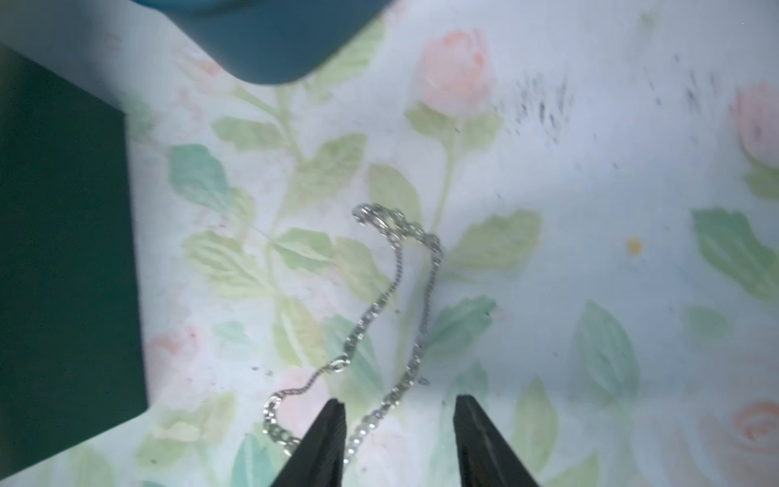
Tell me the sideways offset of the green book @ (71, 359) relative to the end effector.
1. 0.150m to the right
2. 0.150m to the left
2

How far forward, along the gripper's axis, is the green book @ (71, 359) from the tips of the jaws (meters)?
0.029m

